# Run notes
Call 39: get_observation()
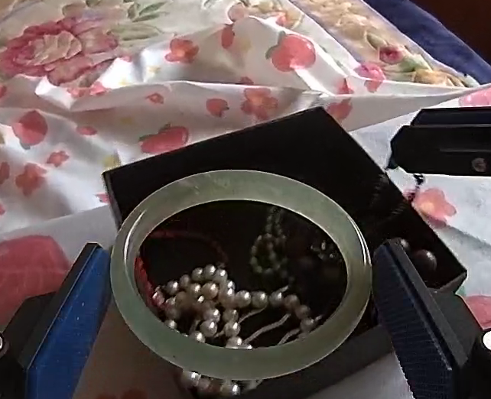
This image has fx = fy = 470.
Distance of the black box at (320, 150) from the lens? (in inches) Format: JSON {"value_in": 10.4}
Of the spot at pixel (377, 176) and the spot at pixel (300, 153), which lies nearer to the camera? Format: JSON {"value": "spot at pixel (377, 176)"}
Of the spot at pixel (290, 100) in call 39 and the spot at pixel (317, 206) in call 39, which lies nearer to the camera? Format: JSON {"value": "spot at pixel (317, 206) in call 39"}
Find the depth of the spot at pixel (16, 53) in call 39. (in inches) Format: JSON {"value_in": 35.4}
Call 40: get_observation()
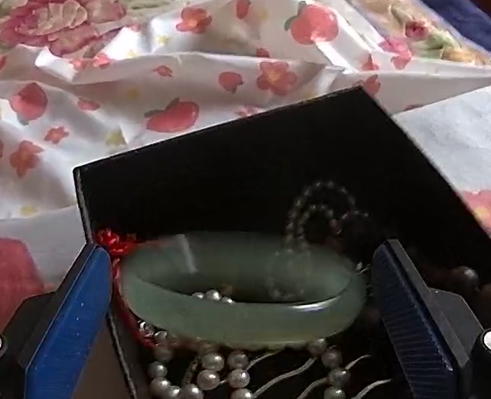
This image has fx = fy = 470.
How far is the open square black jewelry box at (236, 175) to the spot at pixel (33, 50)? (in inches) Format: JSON {"value_in": 26.3}
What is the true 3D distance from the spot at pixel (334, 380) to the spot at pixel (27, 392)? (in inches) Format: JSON {"value_in": 4.7}
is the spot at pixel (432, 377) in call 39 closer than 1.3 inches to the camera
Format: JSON {"value": false}
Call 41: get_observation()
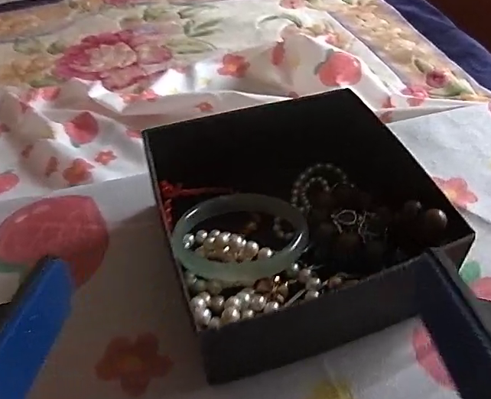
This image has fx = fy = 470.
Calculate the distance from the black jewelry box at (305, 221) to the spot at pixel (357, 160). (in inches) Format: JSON {"value_in": 2.2}
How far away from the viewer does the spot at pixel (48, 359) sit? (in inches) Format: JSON {"value_in": 8.4}
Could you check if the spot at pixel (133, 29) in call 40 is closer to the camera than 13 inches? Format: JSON {"value": false}
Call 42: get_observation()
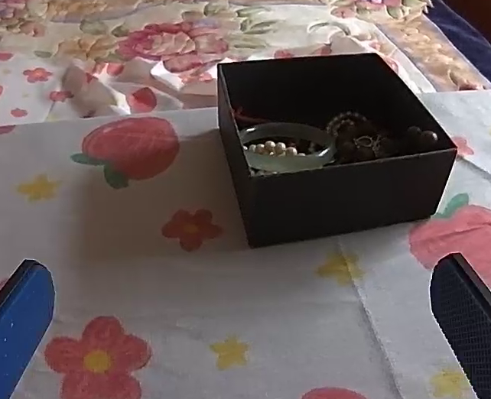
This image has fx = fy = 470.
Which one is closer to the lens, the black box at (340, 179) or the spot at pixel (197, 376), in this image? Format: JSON {"value": "spot at pixel (197, 376)"}
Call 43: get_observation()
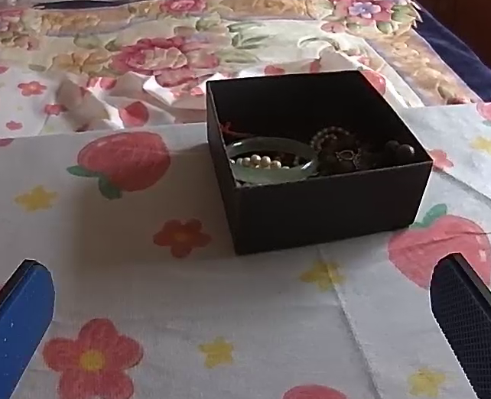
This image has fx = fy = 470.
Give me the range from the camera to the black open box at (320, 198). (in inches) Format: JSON {"value_in": 10.9}
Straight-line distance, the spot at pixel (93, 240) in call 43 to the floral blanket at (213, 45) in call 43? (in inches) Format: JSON {"value_in": 38.2}
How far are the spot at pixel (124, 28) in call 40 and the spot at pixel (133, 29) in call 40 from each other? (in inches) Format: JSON {"value_in": 0.8}
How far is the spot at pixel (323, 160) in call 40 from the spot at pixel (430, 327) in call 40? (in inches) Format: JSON {"value_in": 5.3}
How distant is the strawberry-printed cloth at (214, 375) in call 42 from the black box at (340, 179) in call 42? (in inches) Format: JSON {"value_in": 4.8}
